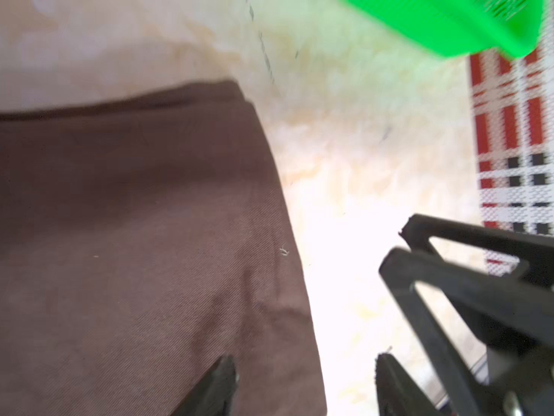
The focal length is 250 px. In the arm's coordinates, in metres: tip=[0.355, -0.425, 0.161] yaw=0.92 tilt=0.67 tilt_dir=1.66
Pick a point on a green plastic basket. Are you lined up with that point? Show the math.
Green plastic basket: pixel (448, 23)
Where the gripper would land, going straight down: (233, 295)
Offset right in the picture ≈ 0.237 m
Offset up in the picture ≈ 0.252 m
Picture right, in the arm's axes = (cos(yaw), sin(yaw)) = (cos(0.92), sin(0.92)) = (0.606, 0.796)
Picture up, in the arm's axes = (-sin(yaw), cos(yaw)) = (-0.796, 0.606)
Move = offset right × picture right + offset up × picture up = 0.237 × (0.606, 0.796) + 0.252 × (-0.796, 0.606) = (-0.057, 0.341) m
New position = tip + move = (0.355, -0.425) + (-0.057, 0.341) = (0.298, -0.084) m
Distance to move = √((-0.057)² + 0.341²) = 0.346 m
Lined up (within 0.02 m)? 0.346 ≥ 0.02, so no
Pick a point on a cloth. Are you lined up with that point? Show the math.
Cloth: pixel (113, 256)
Where the gripper would land, going straight down: (233, 295)
Offset right in the picture ≈ -0.069 m
Offset up in the picture ≈ 0.031 m
Picture right, in the arm's axes = (cos(yaw), sin(yaw)) = (cos(0.92), sin(0.92)) = (0.606, 0.796)
Picture up, in the arm's axes = (-sin(yaw), cos(yaw)) = (-0.796, 0.606)
Move = offset right × picture right + offset up × picture up = -0.069 × (0.606, 0.796) + 0.031 × (-0.796, 0.606) = (-0.066, -0.036) m
New position = tip + move = (0.355, -0.425) + (-0.066, -0.036) = (0.289, -0.461) m
Distance to move = √((-0.066)² + (-0.036)²) = 0.075 m
Lined up (within 0.02 m)? 0.075 ≥ 0.02, so no
